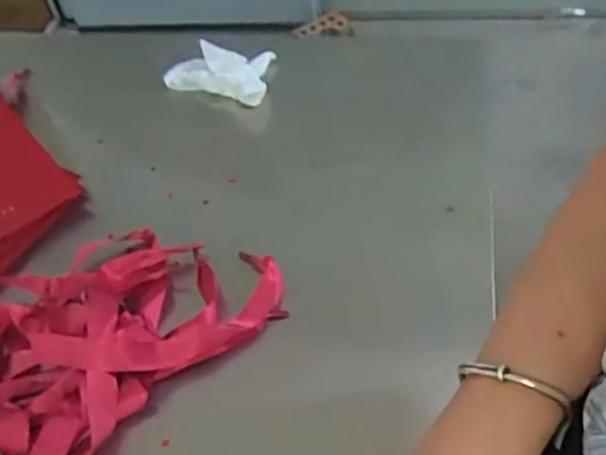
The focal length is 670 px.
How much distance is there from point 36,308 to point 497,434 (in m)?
0.35

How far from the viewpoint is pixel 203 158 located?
2.213 ft

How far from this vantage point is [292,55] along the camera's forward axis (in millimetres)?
700

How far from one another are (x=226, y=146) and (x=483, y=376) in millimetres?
419

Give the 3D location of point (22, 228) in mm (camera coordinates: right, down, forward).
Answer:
(-231, 1, 563)

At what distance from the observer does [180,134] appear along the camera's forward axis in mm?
680

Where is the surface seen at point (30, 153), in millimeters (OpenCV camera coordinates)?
(-242, -66, 608)

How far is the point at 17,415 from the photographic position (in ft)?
1.45

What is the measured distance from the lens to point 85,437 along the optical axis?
449mm

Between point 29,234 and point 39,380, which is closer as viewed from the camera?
point 39,380

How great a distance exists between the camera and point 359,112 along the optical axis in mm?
650

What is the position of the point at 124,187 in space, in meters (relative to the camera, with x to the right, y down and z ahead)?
(-0.180, -0.040, 0.687)

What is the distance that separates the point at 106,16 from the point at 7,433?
2.07 metres

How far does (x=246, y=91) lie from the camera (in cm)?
65.7

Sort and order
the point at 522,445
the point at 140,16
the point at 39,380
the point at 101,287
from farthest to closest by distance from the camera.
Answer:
the point at 140,16
the point at 101,287
the point at 39,380
the point at 522,445

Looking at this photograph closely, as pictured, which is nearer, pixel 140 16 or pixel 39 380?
pixel 39 380

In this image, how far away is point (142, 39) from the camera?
93.65 inches

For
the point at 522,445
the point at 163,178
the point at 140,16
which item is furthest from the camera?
the point at 140,16

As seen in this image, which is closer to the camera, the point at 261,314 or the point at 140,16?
the point at 261,314

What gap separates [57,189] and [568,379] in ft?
1.49

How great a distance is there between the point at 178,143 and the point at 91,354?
0.947ft

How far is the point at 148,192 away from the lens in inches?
27.10

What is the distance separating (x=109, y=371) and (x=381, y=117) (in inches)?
13.85
